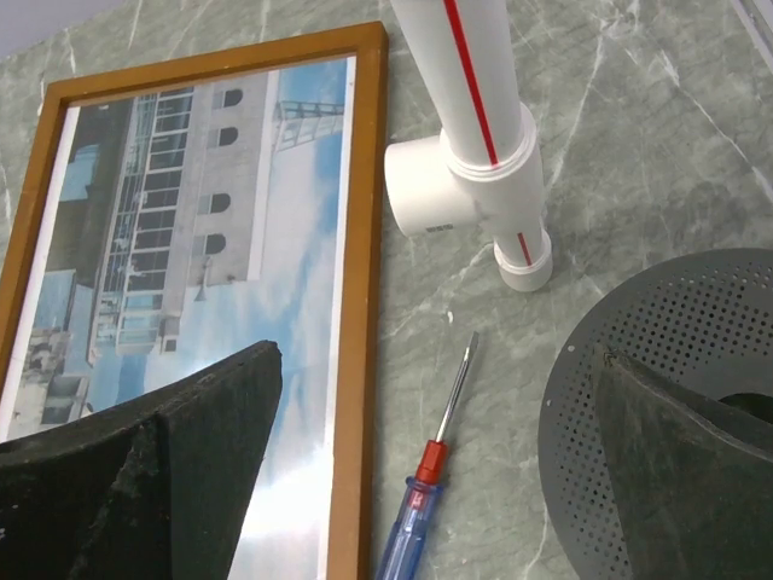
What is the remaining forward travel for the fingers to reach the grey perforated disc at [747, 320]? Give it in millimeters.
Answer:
That'd be 70 millimeters.
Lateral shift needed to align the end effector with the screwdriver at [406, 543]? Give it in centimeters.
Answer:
About 2.2 centimeters left.
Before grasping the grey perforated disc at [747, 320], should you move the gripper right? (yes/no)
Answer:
yes
